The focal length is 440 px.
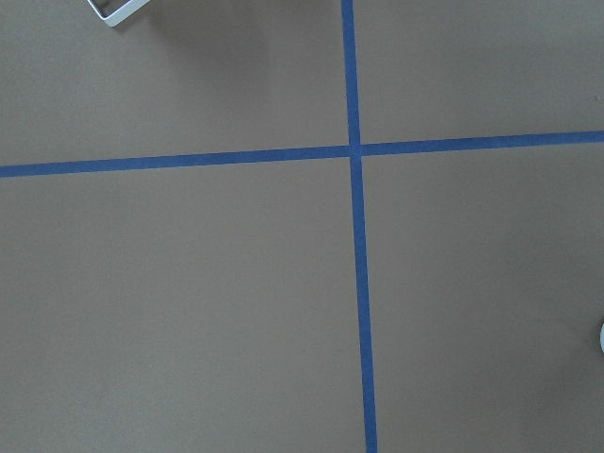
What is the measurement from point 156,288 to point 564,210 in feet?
1.164

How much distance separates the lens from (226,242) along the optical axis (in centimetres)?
37.9

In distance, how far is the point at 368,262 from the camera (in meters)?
0.376

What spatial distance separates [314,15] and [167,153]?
172mm

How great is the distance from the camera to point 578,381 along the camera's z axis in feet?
1.218

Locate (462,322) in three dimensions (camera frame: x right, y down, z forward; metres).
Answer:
(0.137, 0.082, 0.374)

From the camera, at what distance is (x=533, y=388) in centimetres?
37.3

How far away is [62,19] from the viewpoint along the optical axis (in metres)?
0.382

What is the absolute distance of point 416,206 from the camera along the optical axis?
37.4 centimetres

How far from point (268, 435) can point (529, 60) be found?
1.278ft

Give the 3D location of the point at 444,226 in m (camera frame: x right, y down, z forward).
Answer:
(0.121, 0.000, 0.373)

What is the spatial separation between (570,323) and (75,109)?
0.463 m

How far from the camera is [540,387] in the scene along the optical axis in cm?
37.2

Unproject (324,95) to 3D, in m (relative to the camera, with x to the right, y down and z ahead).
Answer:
(0.019, -0.111, 0.375)

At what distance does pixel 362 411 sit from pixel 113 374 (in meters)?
0.219

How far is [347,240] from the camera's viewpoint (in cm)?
37.6

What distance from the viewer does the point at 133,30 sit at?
1.245ft

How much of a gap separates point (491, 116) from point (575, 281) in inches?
6.13
